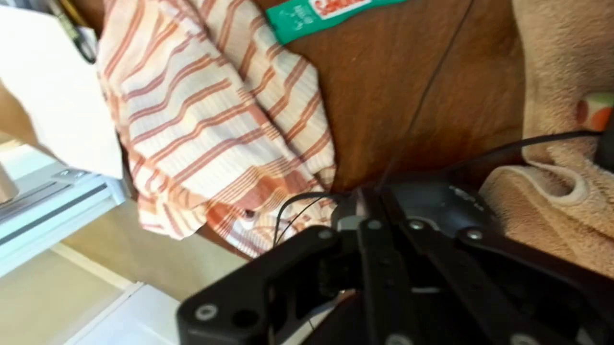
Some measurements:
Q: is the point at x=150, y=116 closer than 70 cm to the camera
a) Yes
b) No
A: a
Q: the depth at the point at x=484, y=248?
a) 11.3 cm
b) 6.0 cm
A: a
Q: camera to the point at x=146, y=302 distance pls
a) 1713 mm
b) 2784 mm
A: b
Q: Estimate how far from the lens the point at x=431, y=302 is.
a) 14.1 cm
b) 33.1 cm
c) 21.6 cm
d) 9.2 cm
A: d
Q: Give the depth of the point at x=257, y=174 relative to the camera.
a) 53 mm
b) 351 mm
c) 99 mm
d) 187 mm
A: b
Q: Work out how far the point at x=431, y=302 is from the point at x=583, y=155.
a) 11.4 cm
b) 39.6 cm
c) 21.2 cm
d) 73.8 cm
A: c
